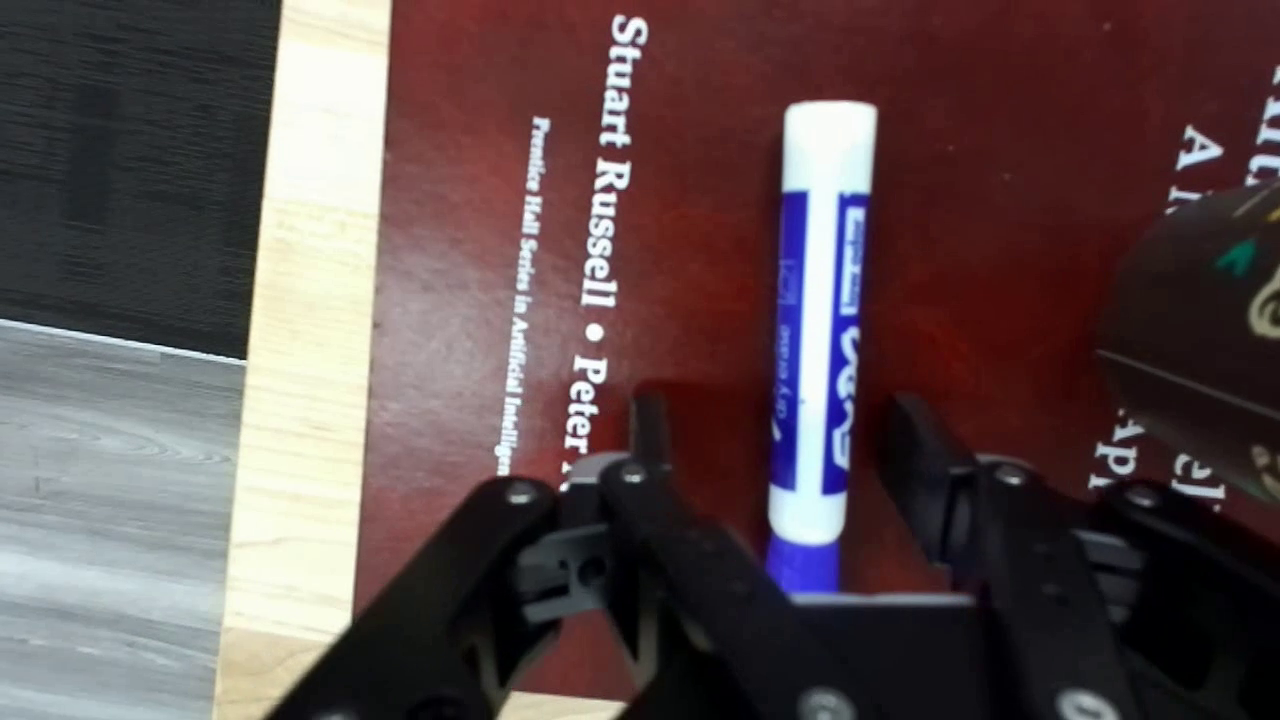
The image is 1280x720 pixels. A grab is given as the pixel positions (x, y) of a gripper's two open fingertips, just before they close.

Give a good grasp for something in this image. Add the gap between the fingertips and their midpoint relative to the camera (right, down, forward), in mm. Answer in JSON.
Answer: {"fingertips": [[726, 356], [894, 358]], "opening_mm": 39, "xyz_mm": [38, -1, 169]}

